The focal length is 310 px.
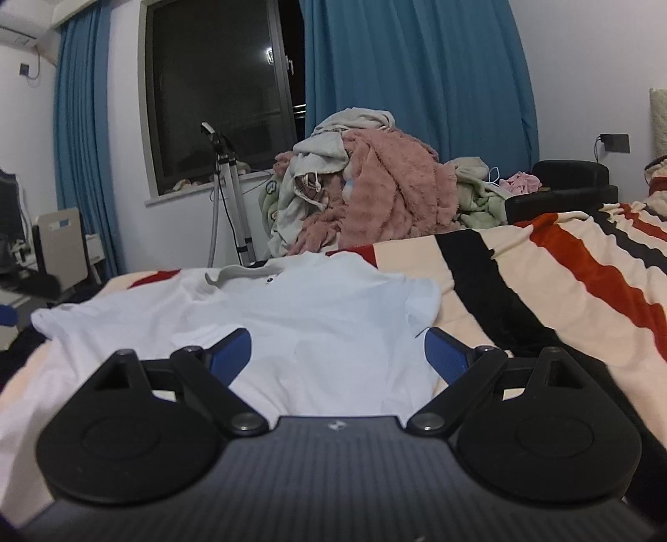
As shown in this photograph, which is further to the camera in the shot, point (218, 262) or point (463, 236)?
point (218, 262)

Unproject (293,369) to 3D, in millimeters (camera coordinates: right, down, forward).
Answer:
(-43, 103, 274)

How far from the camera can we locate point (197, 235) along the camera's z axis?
1674 mm

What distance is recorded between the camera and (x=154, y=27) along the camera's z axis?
1.36 m

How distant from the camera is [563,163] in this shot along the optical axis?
128.2 cm

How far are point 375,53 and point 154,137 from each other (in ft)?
4.67

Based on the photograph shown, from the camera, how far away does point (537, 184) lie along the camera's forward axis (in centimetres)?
128.5

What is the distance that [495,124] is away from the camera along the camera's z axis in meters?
1.54

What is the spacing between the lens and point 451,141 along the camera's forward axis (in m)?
1.56

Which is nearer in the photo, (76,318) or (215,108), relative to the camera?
(76,318)

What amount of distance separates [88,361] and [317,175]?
3.254 feet

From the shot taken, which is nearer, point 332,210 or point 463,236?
point 463,236

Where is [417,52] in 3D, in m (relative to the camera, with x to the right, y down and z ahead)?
(0.440, -1.159, 1.410)

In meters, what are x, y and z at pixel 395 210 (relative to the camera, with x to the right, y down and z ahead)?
(0.192, -0.167, 1.040)

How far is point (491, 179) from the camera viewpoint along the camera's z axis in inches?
55.35

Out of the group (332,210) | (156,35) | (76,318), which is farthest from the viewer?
(156,35)

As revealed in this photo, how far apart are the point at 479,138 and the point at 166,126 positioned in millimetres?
1902

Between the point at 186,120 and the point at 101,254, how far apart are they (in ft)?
3.21

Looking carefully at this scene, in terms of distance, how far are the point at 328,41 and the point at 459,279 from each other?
1.56 m

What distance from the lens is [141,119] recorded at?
1.50 m

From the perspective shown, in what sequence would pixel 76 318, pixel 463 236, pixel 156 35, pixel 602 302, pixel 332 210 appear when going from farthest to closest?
pixel 156 35 > pixel 332 210 > pixel 463 236 > pixel 76 318 > pixel 602 302

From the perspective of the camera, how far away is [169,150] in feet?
5.40

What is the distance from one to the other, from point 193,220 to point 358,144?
1105mm
